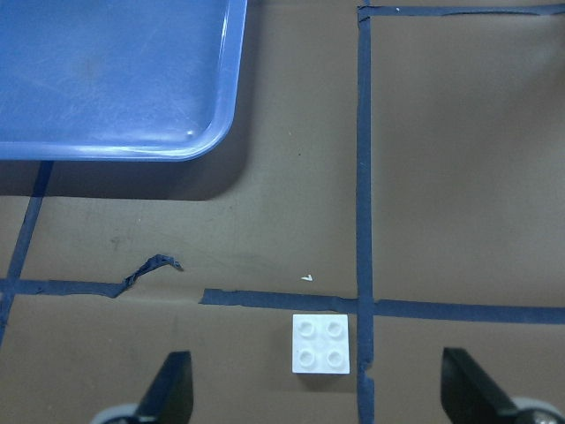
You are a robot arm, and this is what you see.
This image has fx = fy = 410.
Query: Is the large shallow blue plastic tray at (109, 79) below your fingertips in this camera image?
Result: No.
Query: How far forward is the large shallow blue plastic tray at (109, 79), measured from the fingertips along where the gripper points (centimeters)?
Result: 19.1 centimeters from the fingertips.
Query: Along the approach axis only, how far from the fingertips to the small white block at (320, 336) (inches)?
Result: 2.7 inches in the pointing direction.
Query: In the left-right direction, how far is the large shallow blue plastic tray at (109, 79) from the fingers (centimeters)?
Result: That's 15.5 centimeters to the left.
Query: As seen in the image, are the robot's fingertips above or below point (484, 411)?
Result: In the image, the robot's fingertips are above point (484, 411).
